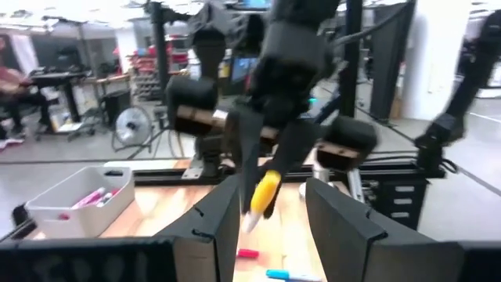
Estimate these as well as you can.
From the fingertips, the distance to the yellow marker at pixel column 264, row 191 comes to 3.0 inches.
